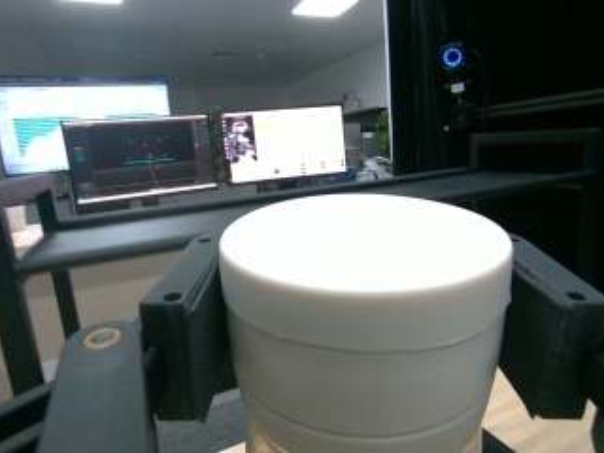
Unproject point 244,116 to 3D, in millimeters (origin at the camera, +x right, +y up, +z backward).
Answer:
(-256, 496, -1858)

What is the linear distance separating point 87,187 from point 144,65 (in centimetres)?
399.7

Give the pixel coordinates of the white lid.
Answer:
(363, 274)

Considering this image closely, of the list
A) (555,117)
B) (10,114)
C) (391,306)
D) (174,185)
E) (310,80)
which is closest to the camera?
(391,306)

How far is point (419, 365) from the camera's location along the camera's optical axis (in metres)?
0.063

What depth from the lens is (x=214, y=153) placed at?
6.274 feet

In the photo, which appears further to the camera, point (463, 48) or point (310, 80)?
point (310, 80)

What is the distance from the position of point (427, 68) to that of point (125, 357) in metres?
1.356

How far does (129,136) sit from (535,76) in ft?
5.078

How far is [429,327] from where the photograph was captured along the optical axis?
0.203 feet

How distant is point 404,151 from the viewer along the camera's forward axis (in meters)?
1.354

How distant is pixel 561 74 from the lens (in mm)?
1018

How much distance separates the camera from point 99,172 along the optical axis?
1749 millimetres

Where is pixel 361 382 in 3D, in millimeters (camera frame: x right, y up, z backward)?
(9, -24, -64)

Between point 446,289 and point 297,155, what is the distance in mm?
1861

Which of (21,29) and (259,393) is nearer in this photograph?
(259,393)

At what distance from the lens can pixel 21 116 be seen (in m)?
3.633

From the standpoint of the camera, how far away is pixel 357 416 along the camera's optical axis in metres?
0.066
